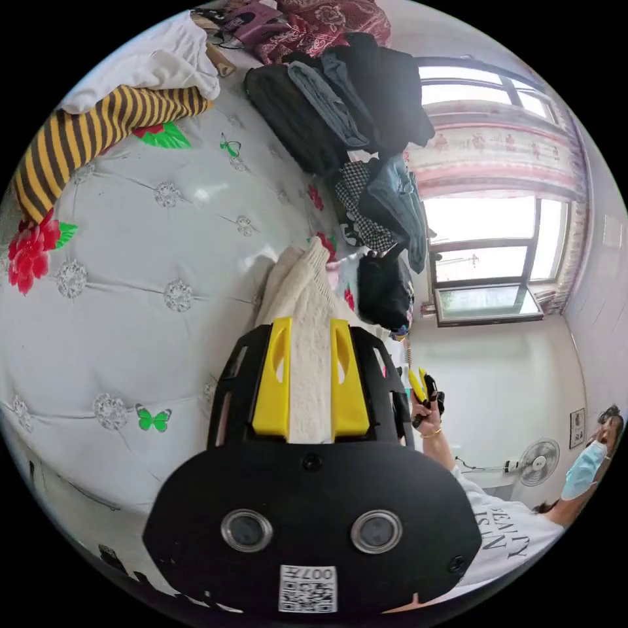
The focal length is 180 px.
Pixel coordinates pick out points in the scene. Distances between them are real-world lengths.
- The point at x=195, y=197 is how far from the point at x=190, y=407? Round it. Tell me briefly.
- Approximately 26 centimetres.
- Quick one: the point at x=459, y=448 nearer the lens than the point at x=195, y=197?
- No.
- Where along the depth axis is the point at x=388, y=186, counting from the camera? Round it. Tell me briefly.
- 37 centimetres or so.
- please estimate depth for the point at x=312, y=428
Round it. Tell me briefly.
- Maybe 29 centimetres.
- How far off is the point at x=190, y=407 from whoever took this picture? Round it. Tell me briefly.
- Roughly 16 centimetres from the viewpoint.
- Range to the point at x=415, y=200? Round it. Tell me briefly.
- Around 40 centimetres.
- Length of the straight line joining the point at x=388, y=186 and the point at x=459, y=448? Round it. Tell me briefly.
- Straight line: 245 centimetres.
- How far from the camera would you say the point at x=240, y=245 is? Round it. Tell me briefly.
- Maybe 25 centimetres.
